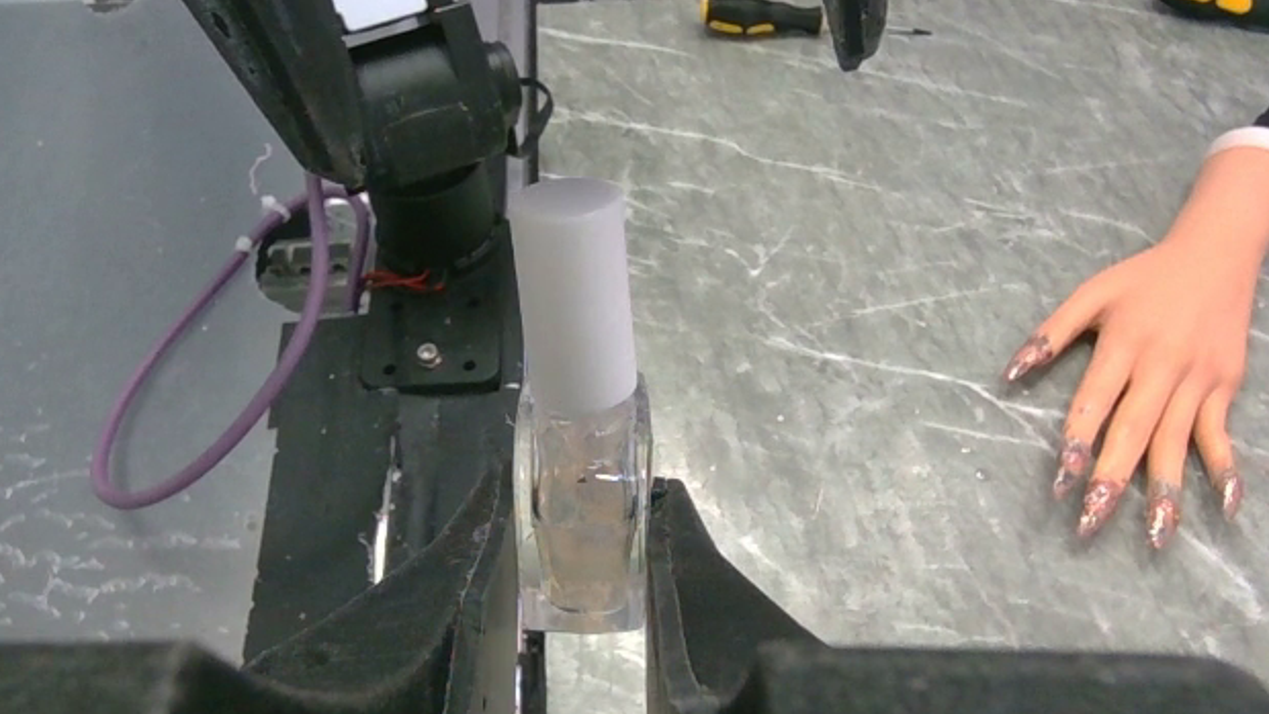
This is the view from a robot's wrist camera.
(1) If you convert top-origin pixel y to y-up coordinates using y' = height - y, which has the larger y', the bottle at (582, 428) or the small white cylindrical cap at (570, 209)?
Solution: the small white cylindrical cap
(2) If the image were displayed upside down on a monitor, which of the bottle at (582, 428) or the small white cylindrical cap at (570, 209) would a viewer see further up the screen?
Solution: the bottle
